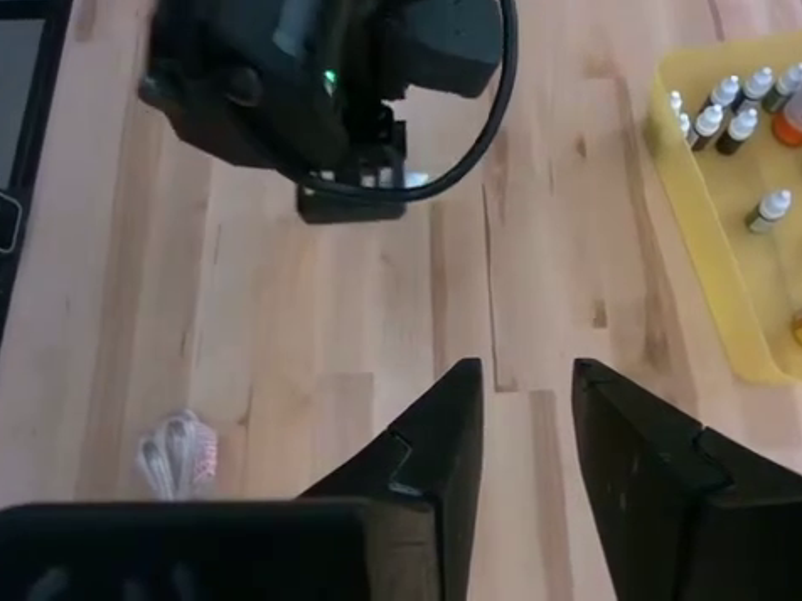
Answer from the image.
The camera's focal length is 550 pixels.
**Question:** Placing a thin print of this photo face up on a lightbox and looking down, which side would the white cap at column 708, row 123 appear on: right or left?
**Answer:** right

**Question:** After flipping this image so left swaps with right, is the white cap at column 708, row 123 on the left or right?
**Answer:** left

